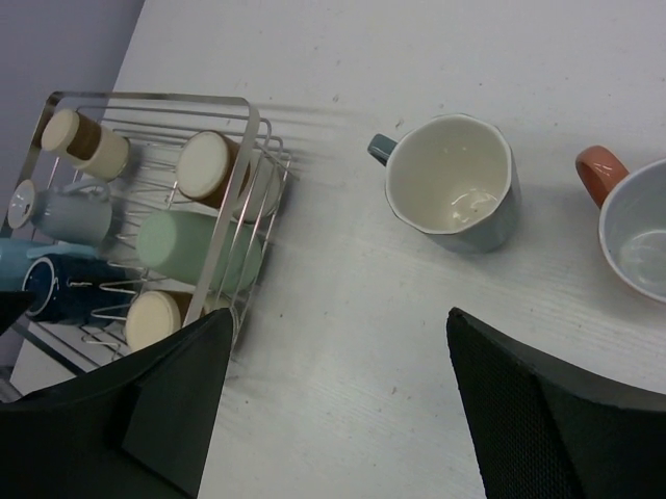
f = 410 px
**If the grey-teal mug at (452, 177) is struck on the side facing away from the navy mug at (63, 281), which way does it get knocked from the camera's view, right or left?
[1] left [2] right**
1

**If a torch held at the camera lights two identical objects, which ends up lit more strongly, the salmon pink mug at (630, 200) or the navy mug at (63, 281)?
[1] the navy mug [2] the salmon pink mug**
2

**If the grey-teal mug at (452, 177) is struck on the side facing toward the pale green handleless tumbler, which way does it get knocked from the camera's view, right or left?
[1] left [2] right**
2

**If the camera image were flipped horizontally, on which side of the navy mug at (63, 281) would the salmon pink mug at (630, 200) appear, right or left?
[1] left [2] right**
1

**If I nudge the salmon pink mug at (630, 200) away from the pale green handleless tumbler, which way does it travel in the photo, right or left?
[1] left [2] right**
2

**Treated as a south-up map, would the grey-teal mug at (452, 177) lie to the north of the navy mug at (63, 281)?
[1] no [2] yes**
1

